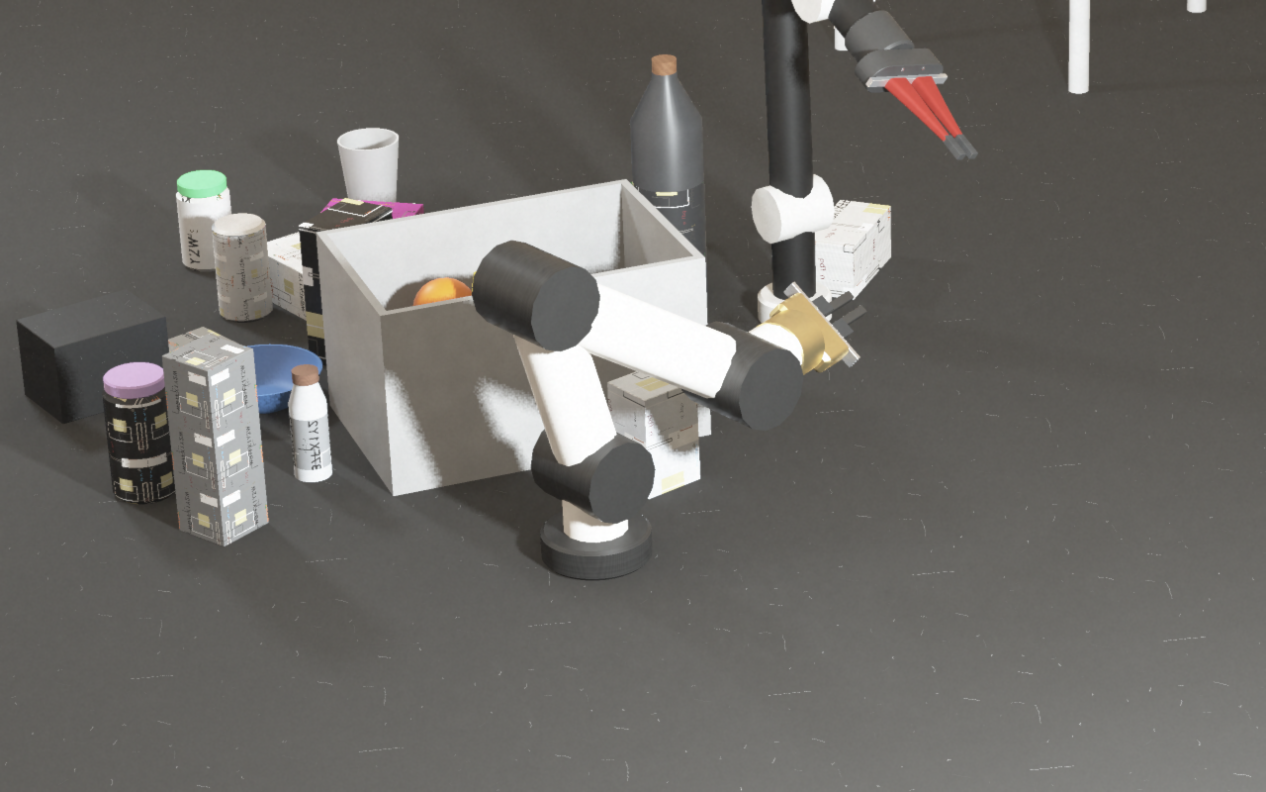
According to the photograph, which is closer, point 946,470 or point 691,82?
point 946,470

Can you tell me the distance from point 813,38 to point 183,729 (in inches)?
81.81

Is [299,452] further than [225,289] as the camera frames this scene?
No

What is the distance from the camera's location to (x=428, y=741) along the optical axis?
3668 millimetres

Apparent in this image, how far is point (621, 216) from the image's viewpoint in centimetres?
440.5

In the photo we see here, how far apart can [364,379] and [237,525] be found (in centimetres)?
23.8

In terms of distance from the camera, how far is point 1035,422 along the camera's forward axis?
4.27m

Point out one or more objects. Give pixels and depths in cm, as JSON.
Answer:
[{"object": "box", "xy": [86, 350], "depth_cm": 434.4}]

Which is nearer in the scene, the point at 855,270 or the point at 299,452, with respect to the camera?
the point at 299,452

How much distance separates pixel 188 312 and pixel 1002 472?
1099mm

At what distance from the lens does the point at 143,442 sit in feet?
13.53

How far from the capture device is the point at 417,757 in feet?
11.94

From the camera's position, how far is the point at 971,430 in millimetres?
4254

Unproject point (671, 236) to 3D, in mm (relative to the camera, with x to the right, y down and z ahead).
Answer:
(43, -182, 4246)

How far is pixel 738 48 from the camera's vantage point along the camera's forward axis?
5.44 m

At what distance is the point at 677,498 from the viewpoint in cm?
412.6

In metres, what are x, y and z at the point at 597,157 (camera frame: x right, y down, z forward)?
(-0.048, -0.323, 5.063)

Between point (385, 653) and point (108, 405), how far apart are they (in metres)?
0.50
